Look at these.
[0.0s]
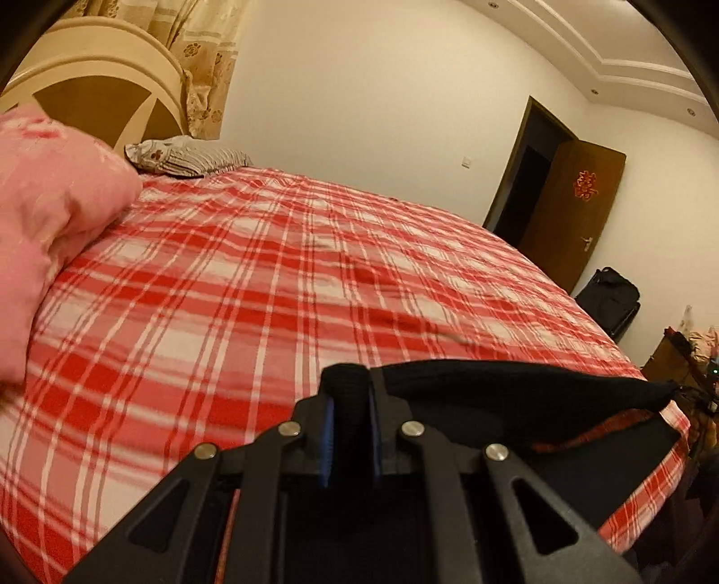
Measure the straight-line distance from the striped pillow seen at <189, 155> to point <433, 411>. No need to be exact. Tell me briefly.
Looks like 102 cm.
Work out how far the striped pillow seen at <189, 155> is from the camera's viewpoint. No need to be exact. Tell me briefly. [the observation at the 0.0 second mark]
Estimated at 72 cm.
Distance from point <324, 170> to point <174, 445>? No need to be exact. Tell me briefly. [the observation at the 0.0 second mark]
My estimate is 221 cm.
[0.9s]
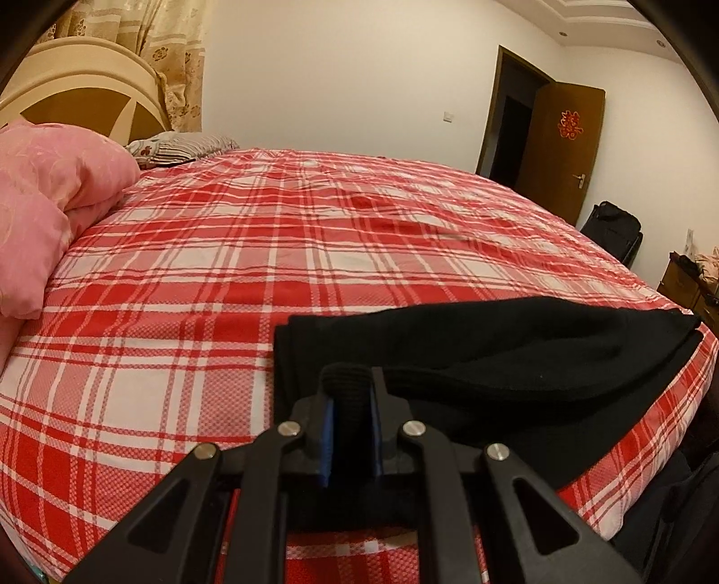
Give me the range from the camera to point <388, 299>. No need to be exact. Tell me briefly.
Roughly 23 cm from the viewpoint.
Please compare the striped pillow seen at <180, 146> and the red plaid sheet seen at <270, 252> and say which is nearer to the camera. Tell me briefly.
Should be the red plaid sheet.
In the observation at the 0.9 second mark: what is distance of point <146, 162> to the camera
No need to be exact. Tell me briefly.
I'd estimate 66 cm.
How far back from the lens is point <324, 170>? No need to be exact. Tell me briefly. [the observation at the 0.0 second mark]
Somewhere near 201 cm.
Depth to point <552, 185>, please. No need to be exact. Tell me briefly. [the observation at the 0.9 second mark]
Its depth is about 213 cm.
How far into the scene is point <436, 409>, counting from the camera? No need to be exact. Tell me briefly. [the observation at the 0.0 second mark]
Somewhere near 12 cm.
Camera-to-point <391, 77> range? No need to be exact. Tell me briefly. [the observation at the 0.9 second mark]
I'd estimate 167 cm.
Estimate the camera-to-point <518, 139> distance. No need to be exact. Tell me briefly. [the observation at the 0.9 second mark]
I'd estimate 310 cm.
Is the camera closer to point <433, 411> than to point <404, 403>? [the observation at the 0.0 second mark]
No
